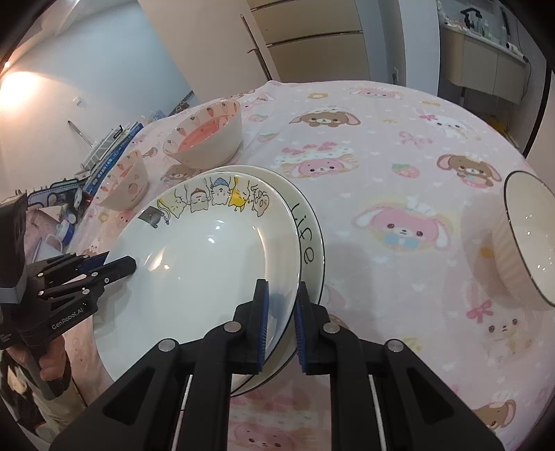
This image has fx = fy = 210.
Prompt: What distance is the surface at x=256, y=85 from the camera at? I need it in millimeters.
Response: Approximately 1443 millimeters

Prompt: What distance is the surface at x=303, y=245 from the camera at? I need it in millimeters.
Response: Approximately 134 millimeters

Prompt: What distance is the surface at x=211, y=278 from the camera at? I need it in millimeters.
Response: Approximately 170 millimeters

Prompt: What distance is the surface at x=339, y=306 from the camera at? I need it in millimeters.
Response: Approximately 147 millimeters

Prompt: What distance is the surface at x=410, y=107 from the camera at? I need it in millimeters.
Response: Approximately 237 millimeters

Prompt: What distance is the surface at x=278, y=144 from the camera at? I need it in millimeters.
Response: Approximately 253 millimeters

